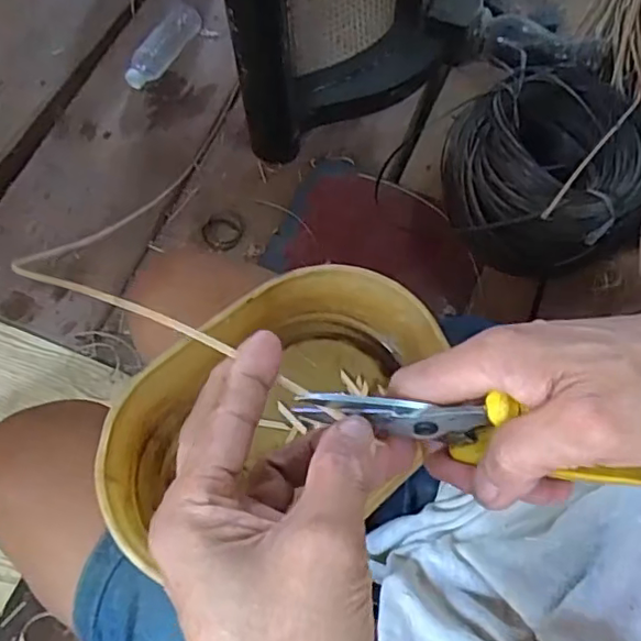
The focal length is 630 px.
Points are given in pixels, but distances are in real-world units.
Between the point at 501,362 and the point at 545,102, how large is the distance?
2.600 feet

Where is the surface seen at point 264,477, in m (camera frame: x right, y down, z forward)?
(-0.023, 0.065, 0.259)

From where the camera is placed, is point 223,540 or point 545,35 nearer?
point 223,540

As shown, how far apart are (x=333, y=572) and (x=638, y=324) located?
0.145m

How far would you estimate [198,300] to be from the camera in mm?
407

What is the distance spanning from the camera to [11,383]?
0.859 meters

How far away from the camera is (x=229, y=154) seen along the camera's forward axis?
1.022m

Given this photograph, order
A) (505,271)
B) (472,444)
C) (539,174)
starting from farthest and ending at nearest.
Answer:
(505,271)
(539,174)
(472,444)

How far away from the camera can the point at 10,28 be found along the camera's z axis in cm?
110.3

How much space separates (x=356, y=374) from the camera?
377 mm

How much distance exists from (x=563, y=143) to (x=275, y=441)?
79.8 centimetres

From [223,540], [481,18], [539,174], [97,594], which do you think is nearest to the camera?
[223,540]

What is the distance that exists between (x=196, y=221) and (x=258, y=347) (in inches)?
30.36

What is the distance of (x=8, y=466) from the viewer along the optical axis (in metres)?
0.351

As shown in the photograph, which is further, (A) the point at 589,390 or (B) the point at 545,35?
(B) the point at 545,35

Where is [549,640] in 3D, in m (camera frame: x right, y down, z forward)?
(0.102, 0.143, 0.283)

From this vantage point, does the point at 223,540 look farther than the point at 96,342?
No

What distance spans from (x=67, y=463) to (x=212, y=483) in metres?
0.162

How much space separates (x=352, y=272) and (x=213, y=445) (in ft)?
0.505

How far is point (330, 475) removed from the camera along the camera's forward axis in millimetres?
216

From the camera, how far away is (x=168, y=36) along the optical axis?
41.95 inches

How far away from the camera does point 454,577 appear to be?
34.4 cm

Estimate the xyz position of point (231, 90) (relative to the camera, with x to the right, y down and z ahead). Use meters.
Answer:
(-0.153, -0.394, 1.066)
